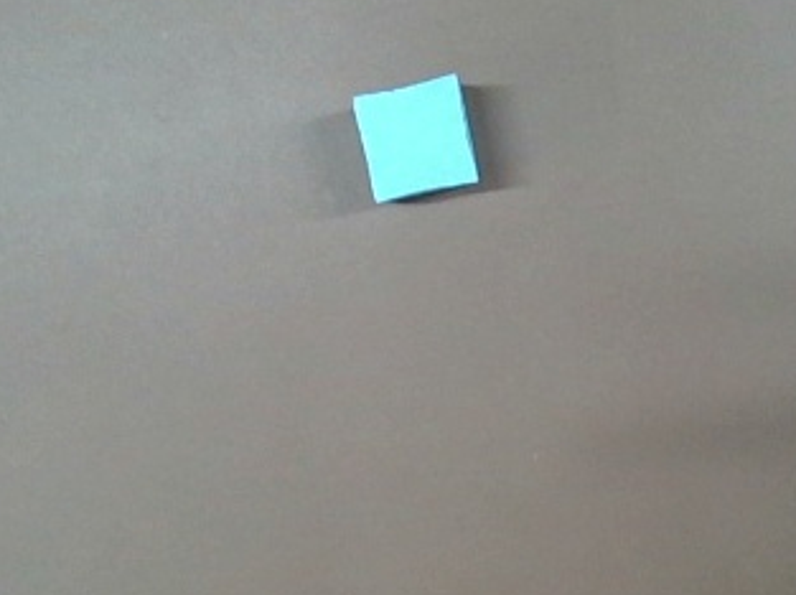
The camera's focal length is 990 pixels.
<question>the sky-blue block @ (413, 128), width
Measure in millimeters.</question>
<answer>60 mm</answer>
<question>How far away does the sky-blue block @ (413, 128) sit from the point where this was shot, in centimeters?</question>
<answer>54.7 cm</answer>
